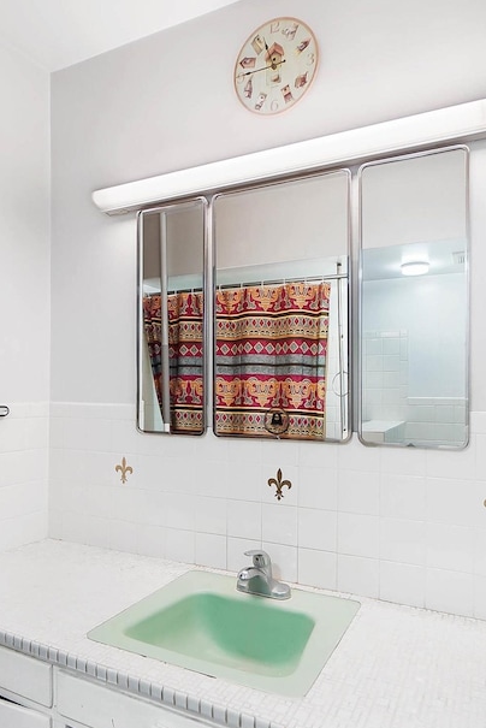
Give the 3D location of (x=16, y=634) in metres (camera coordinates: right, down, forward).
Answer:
(-0.53, 0.63, 1.28)

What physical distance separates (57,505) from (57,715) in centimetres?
87

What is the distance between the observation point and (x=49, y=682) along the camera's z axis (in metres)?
1.25

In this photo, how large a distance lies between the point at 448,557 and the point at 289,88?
138cm

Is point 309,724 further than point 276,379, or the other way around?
point 276,379

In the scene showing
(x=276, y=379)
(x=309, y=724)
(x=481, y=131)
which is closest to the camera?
(x=309, y=724)

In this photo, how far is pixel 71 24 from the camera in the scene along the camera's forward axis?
1805 millimetres

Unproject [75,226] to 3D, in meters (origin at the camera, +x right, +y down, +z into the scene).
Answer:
(-0.62, -0.51, 2.01)

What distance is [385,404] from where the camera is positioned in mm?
1453

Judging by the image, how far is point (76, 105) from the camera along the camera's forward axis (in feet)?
6.64

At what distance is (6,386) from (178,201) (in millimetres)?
877

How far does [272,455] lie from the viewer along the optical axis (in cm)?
161

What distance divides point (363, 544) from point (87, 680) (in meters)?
0.75

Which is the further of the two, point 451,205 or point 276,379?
point 276,379

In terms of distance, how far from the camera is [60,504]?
79.4 inches

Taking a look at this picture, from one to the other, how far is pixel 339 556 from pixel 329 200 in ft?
3.27

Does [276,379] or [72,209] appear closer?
[276,379]

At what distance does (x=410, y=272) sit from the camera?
1.42 metres

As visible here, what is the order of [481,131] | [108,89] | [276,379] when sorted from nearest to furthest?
1. [481,131]
2. [276,379]
3. [108,89]

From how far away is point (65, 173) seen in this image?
2.04 m

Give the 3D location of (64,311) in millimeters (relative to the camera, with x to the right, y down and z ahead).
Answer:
(-672, -199, 2045)

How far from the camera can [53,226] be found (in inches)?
81.4

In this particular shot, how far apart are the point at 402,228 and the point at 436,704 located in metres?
1.08
